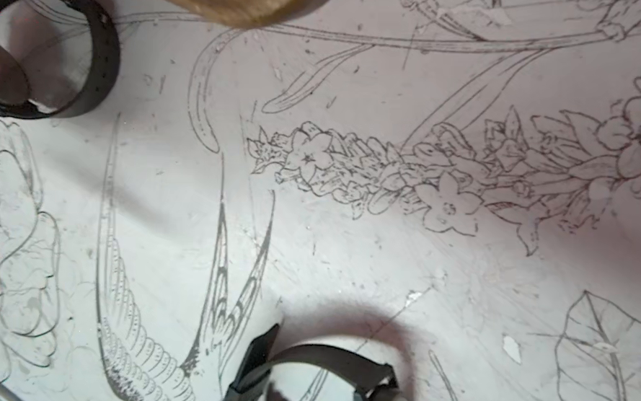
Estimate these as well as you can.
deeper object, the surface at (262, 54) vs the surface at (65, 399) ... the surface at (65, 399)
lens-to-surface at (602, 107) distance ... 161 mm
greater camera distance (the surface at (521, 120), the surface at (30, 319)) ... the surface at (30, 319)
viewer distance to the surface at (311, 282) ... 195 mm
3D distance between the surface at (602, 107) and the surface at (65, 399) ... 258 mm
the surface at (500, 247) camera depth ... 175 mm
